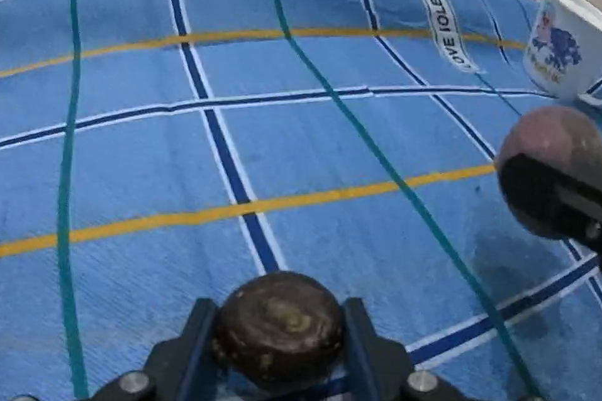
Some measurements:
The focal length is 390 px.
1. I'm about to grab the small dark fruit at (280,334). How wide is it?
3.7 cm
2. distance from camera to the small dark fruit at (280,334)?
10.2 cm
